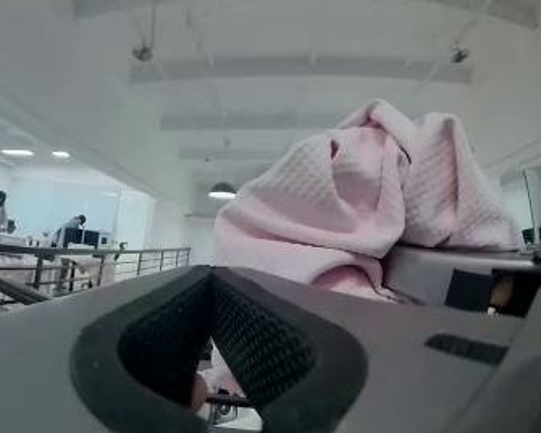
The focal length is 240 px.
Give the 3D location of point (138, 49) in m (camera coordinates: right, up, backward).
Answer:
(-1.088, 1.394, -1.521)

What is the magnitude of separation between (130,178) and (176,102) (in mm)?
1625

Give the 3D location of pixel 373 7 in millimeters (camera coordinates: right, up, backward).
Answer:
(1303, 2165, -2059)

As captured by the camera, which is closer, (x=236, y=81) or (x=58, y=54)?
(x=58, y=54)

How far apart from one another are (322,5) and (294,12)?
1.033 ft

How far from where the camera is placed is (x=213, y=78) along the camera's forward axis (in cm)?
310.0

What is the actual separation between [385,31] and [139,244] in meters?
5.727

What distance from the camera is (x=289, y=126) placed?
4557 mm

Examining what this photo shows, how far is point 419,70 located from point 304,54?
1863mm

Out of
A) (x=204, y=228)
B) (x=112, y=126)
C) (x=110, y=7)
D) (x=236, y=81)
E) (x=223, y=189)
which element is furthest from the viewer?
(x=204, y=228)

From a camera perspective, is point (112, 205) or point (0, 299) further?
point (112, 205)

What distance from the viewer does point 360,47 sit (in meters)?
2.743

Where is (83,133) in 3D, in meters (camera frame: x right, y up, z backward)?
(-2.279, 0.923, -2.287)

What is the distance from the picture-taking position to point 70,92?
1.892 metres

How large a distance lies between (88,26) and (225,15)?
1693 mm

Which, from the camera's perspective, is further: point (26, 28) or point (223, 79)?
point (223, 79)

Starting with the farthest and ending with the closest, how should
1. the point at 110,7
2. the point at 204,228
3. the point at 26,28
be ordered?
the point at 204,228
the point at 110,7
the point at 26,28

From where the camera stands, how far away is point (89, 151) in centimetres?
247.2

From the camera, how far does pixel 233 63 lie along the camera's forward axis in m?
2.968

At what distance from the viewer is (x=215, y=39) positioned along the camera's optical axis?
2.466 meters

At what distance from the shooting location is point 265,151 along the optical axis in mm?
5740

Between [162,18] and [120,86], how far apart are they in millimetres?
1429

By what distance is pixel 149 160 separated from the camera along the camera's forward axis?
418.4cm
